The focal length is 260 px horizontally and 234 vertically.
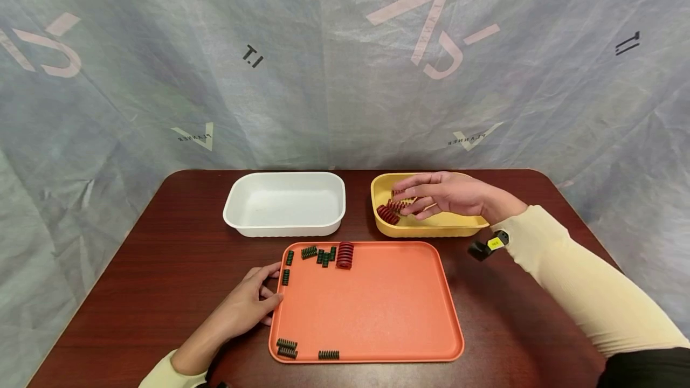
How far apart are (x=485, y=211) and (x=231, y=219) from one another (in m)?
0.462

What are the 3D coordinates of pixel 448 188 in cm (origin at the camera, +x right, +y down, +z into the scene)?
(15.7, -0.9, 38.5)

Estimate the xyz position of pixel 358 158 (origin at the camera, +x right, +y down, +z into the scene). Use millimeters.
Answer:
(37, -97, 637)

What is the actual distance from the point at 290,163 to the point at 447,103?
39.2 cm

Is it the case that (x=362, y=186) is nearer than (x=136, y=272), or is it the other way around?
(x=136, y=272)

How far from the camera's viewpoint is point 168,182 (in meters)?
0.647

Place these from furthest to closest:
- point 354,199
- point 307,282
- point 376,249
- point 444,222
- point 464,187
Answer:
1. point 354,199
2. point 444,222
3. point 376,249
4. point 307,282
5. point 464,187

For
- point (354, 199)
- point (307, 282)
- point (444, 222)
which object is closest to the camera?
point (307, 282)

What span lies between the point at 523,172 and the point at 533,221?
17.80 inches

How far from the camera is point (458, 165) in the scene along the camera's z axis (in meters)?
0.680

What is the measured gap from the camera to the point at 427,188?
0.401m

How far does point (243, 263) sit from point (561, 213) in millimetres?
730

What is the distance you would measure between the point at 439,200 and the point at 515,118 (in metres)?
0.300

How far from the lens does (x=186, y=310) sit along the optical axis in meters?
0.449

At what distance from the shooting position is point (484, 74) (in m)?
0.446

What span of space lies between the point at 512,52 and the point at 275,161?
1.755 ft

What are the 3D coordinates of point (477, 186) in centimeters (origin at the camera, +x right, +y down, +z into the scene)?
(19.6, -1.2, 37.4)

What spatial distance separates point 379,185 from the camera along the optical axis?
0.580 m

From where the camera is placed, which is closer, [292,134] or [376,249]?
[376,249]

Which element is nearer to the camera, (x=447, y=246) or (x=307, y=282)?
(x=307, y=282)

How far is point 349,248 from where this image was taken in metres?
0.496

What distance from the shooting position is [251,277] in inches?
16.74

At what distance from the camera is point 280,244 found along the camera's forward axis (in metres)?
0.539
